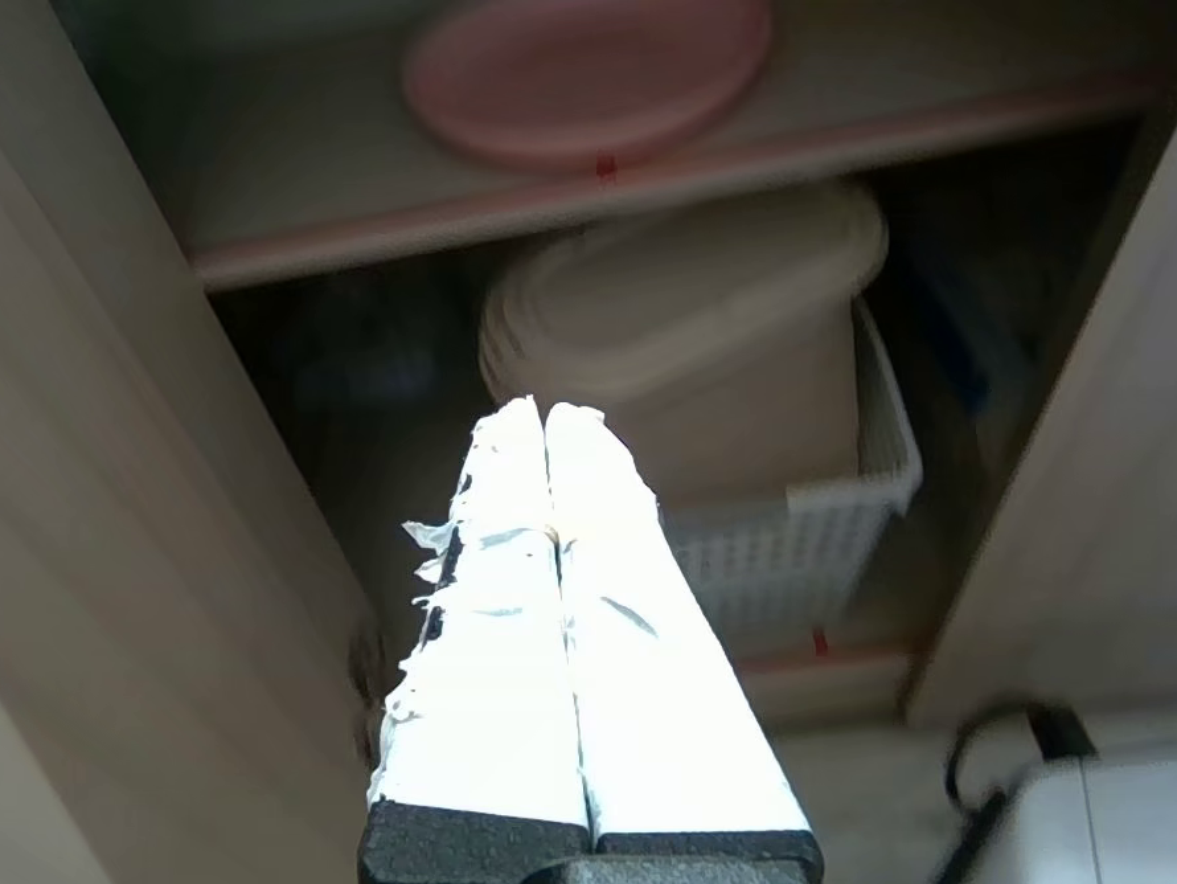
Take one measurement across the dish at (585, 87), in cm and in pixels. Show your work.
Physical size ≈ 18.8 cm
Opposite edges: (402, 87), (747, 87)
Size in the image = 747 − 402 = 345 px
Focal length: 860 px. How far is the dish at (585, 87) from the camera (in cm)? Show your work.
Distance from the camera = focal length × physical size / size in the image = 860 × 18.8 / 345 = 46.9 cm
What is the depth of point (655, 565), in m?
0.09
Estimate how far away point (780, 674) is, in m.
0.65
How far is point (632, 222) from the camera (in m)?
0.55
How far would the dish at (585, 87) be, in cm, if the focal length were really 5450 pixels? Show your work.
Distance from the camera = focal length × physical size / size in the image = 5450 × 18.8 / 345 = 297.0 cm
